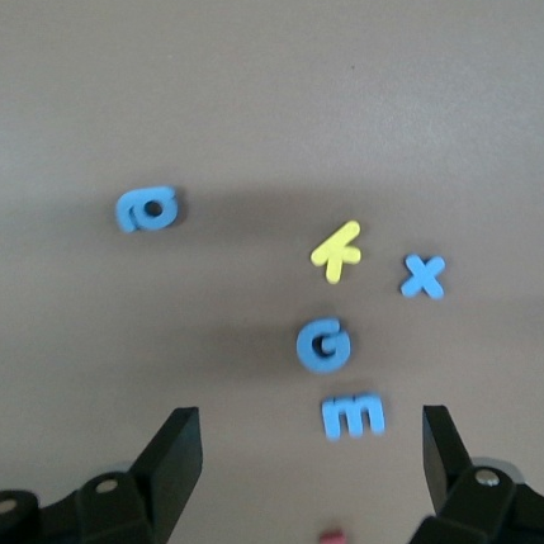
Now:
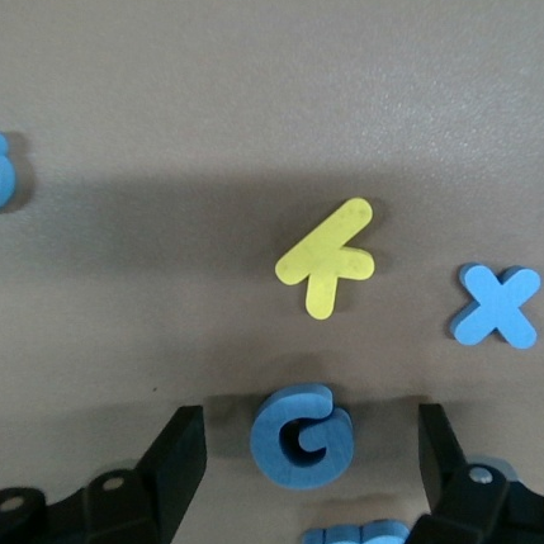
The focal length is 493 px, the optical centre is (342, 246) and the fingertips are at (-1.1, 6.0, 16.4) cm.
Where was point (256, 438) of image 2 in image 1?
[299, 345]
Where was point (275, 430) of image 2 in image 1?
[309, 340]
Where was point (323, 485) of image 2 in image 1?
[335, 370]
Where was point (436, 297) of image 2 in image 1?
[393, 271]
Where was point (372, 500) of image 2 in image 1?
[360, 380]
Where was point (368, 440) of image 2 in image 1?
[357, 346]
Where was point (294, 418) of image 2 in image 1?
[319, 334]
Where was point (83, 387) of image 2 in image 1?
[209, 317]
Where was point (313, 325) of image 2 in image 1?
[330, 286]
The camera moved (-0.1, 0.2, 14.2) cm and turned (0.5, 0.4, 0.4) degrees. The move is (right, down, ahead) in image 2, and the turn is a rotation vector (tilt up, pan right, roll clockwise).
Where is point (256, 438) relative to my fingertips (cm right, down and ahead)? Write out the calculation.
Same point in image 1: (299, 345)
Lens distortion: small
Corrected for the turn = (299, 345) rotated by (-0.5, -0.4, -0.4) degrees = (296, 350)
Disparity in y = 350 − 438 = -88 px
Pixels from centre = 350 − 246 = 104 px
Depth = (focal length × move down − pixels from centre × move ahead) ÷ disparity = (493 × 0.2 − 104 × 14.2) ÷ (-88) = (98.6 − 1476.8) ÷ (-88) = -1378.2 ÷ (-88) = 15.7 cm
Right of the camera = (x − centre x) × depth ÷ focal length = (256 − 342) × 15.7 ÷ 493 = -2.7 cm
Down from the camera = (y − centre y) × depth ÷ focal length = (438 − 246) × 15.7 ÷ 493 = 6.1 cm
From the fingertips = (right, down, depth) − fingertips = (-2.7, 6.1, 15.7) − (-1.1, 6.0, 16.4) = (-1.6, 0.1, -0.7) cm
If I closed now, would that point be between the fingertips? yes
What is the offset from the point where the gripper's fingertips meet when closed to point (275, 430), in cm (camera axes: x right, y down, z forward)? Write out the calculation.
Same point in image 1: (309, 340)
Lens distortion: small
Corrected for the turn = (309, 340) rotated by (-0.5, -0.4, -0.4) degrees = (306, 345)
Disparity in y = 345 − 430 = -85 px
Pixels from centre = 345 − 246 = 99 px
Depth = (focal length × move down − pixels from centre × move ahead) ÷ disparity = (493 × 0.2 − 99 × 14.2) ÷ (-85) = (98.6 − 1405.8) ÷ (-85) = -1307.2 ÷ (-85) = 15.4 cm
Right of the camera = (x − centre x) × depth ÷ focal length = (275 − 342) × 15.4 ÷ 493 = -2.1 cm
Down from the camera = (y − centre y) × depth ÷ focal length = (430 − 246) × 15.4 ÷ 493 = 5.7 cm
From the fingertips = (right, down, depth) − fingertips = (-2.1, 5.7, 15.4) − (-1.1, 6.0, 16.4) = (-1.0, -0.3, -1.0) cm
If I closed now, would that point be between the fingertips? yes
